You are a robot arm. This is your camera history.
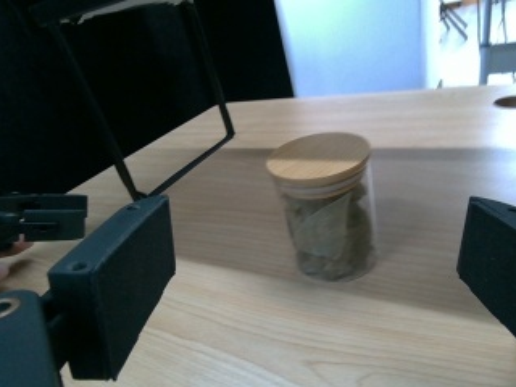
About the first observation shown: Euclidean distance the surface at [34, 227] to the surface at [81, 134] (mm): 1125
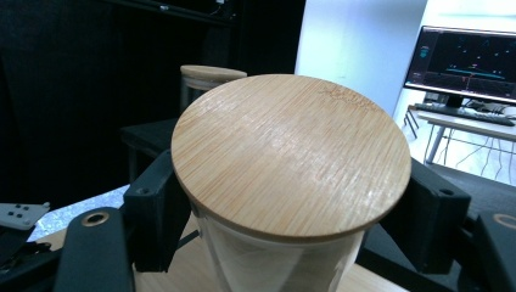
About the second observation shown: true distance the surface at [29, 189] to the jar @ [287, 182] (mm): 1334
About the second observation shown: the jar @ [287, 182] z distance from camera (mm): 55
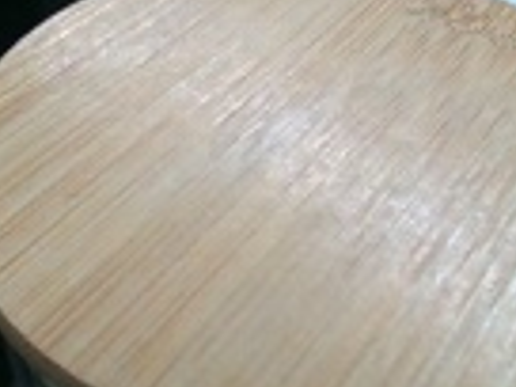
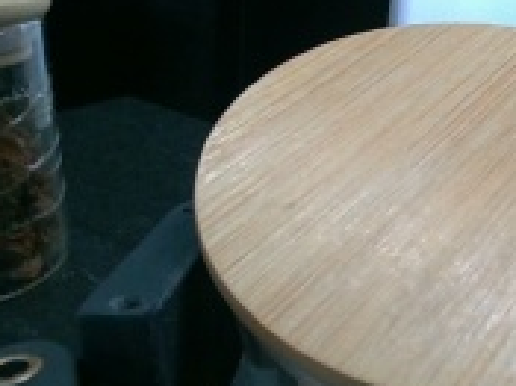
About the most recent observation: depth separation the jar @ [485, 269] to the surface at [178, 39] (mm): 1472
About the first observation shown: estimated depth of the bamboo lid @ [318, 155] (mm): 222
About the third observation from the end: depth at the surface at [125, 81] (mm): 1180
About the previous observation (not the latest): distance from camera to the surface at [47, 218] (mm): 61
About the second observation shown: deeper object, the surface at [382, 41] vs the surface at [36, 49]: surface at [382, 41]
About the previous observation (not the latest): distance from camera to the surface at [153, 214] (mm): 61
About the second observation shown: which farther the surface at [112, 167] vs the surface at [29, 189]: surface at [112, 167]
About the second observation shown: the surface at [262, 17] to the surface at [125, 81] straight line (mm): 880
